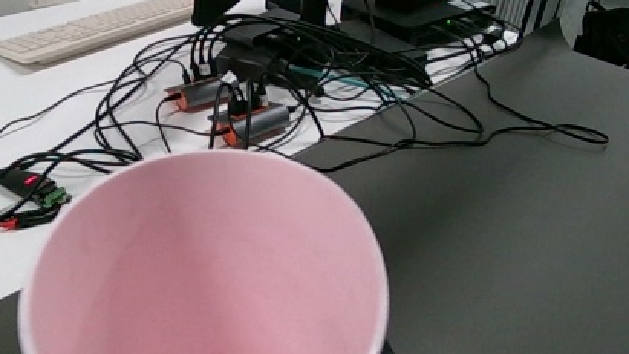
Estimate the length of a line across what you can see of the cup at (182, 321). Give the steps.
Real size ≈ 6.6 cm
Edge pixels: (19, 321), (387, 321)
Size in the image = 387 - 19 = 368 px
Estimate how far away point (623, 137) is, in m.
0.826
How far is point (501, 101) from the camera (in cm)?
90.3
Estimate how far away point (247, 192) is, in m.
0.139
